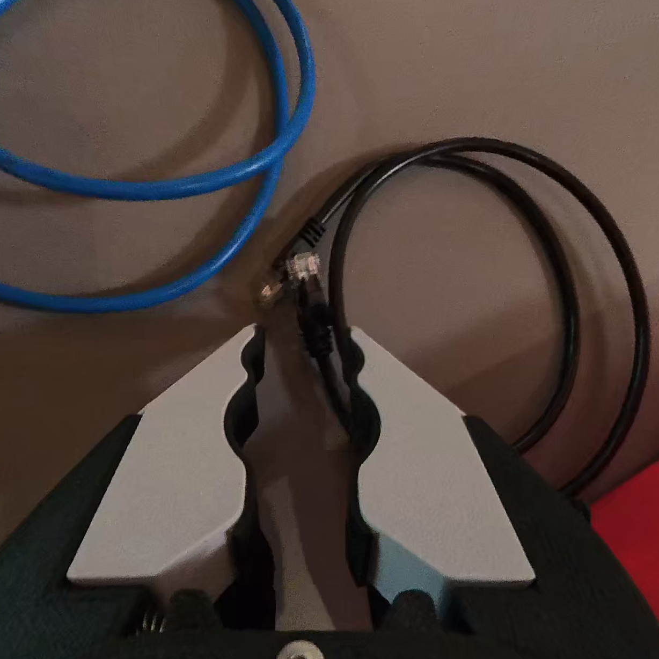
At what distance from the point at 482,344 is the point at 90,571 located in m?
0.18

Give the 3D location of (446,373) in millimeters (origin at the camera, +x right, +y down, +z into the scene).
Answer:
(51, 21, 194)

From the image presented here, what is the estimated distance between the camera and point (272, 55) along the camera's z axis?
0.653 feet

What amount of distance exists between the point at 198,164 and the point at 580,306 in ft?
0.62

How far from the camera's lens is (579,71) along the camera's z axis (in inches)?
9.96

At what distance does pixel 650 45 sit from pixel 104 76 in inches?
11.45

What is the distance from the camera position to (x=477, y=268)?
0.21 meters

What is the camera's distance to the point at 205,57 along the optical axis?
0.20 meters

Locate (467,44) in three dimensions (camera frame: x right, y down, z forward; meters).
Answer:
(0.068, -0.140, 0.236)

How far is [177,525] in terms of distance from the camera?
0.07 meters

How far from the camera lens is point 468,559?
0.211 feet

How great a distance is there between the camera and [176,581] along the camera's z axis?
0.06m

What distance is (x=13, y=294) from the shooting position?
0.476 ft

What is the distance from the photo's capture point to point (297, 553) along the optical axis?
160mm

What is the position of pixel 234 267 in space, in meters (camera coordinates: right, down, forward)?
(-0.040, -0.024, 0.179)
